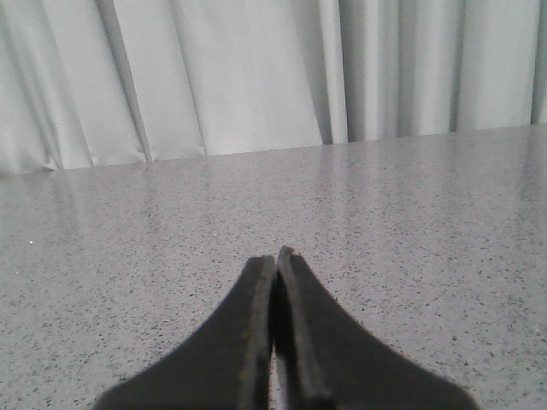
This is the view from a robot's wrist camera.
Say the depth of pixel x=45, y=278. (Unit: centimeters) 35 cm
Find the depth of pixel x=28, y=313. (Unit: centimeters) 30 cm
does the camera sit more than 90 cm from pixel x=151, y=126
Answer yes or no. no
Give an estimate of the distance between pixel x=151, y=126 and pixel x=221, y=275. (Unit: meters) 0.41 m
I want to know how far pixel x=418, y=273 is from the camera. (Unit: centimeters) 30 cm
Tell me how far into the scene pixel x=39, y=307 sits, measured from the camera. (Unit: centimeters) 31 cm
